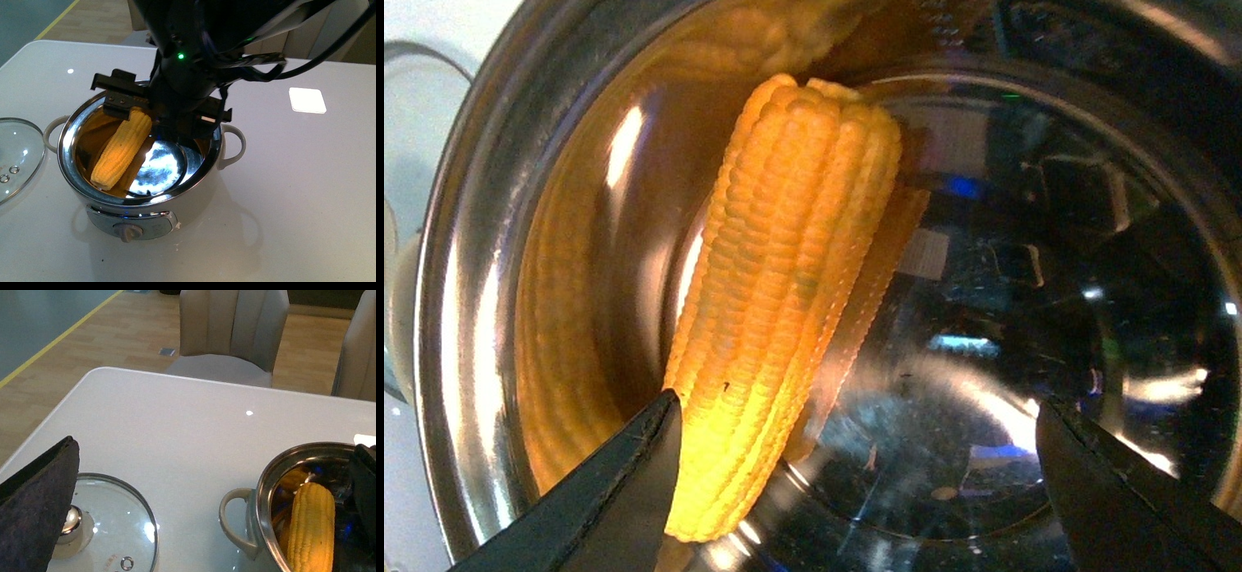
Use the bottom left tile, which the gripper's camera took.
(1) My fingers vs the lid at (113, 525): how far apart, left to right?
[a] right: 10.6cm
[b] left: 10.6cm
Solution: b
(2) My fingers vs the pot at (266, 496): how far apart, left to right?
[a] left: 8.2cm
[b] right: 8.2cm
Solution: b
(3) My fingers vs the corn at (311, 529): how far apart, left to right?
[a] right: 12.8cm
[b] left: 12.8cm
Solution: a
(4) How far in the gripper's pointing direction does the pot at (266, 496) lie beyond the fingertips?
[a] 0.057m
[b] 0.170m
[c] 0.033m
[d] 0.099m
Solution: b
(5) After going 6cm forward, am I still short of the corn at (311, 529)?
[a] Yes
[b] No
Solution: a
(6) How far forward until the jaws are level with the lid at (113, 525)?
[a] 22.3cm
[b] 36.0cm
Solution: a
